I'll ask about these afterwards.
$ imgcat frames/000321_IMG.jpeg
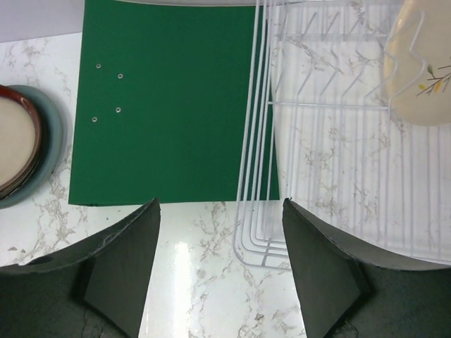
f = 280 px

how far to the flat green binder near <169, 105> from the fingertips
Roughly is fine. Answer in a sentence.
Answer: Measured at the fingertips, my distance to the flat green binder near <169, 105> is 11in.
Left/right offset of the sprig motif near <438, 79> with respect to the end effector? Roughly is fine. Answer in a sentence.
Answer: I need to move sideways to line up with the sprig motif near <438, 79>, and the move is 9in right.
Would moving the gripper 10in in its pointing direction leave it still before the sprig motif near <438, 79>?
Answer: nope
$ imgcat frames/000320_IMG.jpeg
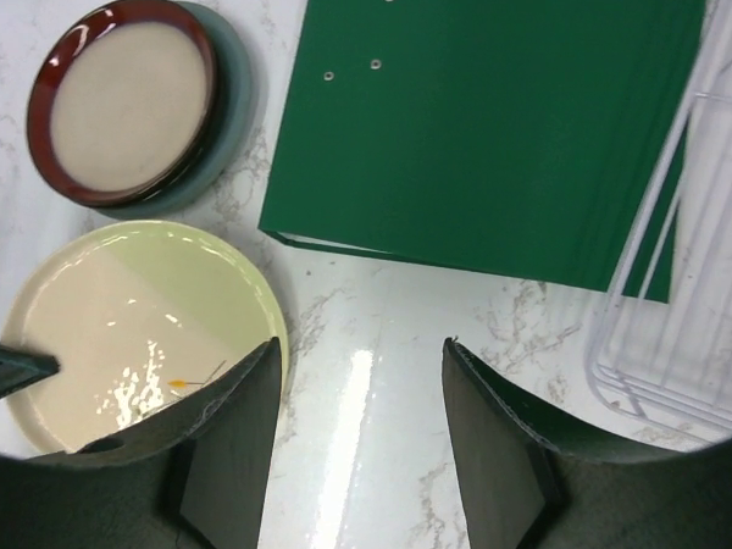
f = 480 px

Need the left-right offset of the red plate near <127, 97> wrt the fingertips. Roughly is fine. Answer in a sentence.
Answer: The side-to-side move that centers the gripper on the red plate near <127, 97> is 9in left.
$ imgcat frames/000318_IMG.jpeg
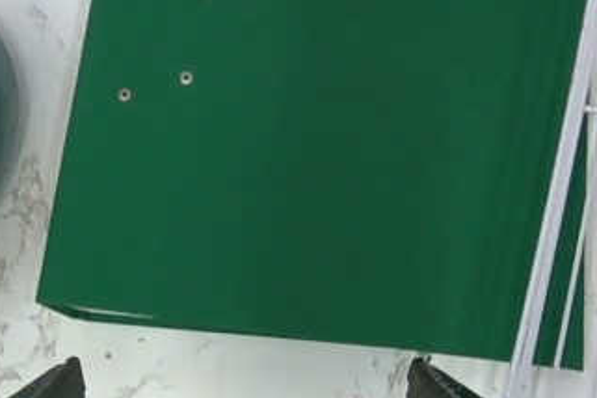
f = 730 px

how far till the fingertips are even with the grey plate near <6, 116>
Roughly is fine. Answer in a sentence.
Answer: The forward offset of the grey plate near <6, 116> from the gripper's fingertips along the tool axis is 12in.
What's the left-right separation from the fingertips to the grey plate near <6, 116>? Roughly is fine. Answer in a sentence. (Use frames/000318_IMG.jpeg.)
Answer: To be in line with the grey plate near <6, 116>, the fingertips should slide 6in left.
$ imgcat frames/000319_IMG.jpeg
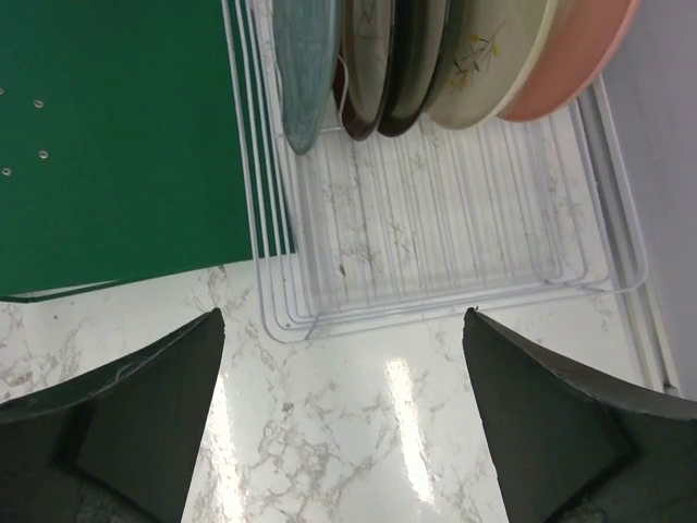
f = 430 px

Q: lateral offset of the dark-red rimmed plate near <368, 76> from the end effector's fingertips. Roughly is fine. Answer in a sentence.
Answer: The TCP must translate sideways to align with the dark-red rimmed plate near <368, 76>, by 1in right.
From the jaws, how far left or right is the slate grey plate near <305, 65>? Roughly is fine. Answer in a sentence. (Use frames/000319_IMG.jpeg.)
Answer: The lateral move that lines the hand up with the slate grey plate near <305, 65> is 1in left.
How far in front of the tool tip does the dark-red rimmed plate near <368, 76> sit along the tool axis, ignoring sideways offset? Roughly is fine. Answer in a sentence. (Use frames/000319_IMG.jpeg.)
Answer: The gripper's remaining advance to be level with the dark-red rimmed plate near <368, 76> is 11in.
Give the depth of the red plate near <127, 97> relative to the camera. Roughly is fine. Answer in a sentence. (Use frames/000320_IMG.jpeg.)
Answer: Measured from the camera, the red plate near <127, 97> is 18in away.
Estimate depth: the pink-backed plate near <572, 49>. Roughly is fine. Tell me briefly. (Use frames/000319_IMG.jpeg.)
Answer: The camera depth at the pink-backed plate near <572, 49> is 13in.
